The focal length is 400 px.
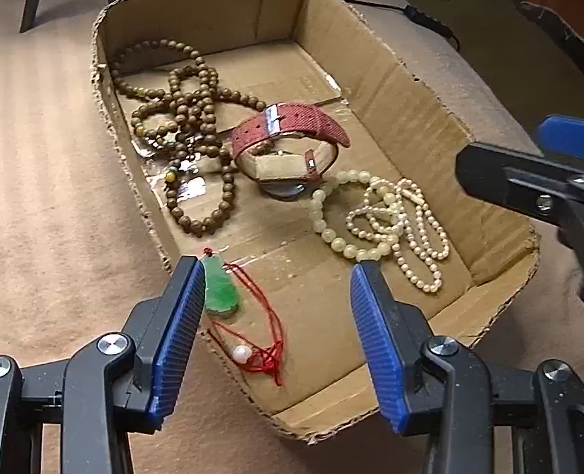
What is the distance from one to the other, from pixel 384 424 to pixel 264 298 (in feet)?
0.32

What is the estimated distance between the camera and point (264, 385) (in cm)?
18.9

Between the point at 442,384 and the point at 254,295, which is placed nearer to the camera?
the point at 442,384

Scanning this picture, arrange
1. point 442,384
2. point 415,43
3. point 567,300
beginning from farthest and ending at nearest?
1. point 415,43
2. point 567,300
3. point 442,384

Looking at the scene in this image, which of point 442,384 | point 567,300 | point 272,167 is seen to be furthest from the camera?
point 567,300

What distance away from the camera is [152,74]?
0.836ft

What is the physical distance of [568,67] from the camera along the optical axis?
1126mm

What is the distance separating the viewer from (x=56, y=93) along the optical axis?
9.42 inches

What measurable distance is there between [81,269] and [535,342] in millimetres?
294

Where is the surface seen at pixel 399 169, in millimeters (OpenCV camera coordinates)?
(74, -45, 268)

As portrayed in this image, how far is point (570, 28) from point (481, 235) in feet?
4.85

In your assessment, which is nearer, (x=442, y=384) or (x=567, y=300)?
(x=442, y=384)

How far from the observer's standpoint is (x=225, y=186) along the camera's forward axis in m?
0.23

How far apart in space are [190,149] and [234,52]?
11.0 centimetres

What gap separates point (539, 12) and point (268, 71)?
1.52m

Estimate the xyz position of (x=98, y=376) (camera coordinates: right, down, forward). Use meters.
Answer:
(-0.037, 0.029, 0.070)

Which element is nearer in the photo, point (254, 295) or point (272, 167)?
point (254, 295)

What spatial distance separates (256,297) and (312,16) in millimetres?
215

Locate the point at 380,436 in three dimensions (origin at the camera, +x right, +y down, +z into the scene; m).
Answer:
(0.049, 0.111, 0.197)

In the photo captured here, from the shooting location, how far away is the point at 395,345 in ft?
0.28

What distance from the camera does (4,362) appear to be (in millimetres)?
69

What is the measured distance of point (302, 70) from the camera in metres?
0.29

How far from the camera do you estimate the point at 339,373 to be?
0.20m
